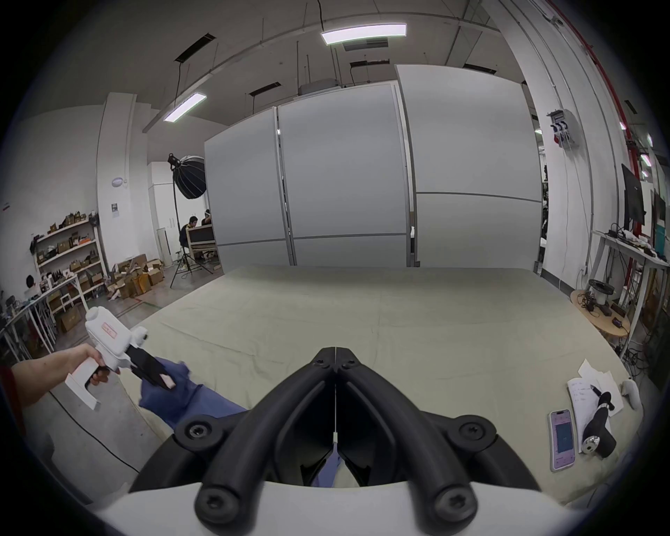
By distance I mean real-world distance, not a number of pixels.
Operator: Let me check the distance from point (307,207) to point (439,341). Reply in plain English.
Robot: Looks like 1.38 metres.
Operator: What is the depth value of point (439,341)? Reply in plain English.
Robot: Close to 0.50 metres.
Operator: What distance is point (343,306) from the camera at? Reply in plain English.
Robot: It's roughly 0.75 metres from the lens.
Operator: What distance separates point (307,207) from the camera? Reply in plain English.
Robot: I'd say 1.55 metres.
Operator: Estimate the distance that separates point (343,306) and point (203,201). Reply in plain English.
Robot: About 7.19 metres.
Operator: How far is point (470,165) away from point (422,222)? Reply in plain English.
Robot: They're about 0.59 metres apart.
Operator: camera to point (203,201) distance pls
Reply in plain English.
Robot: Close to 5.69 metres.
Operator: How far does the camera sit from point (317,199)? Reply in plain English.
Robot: Close to 1.51 metres.
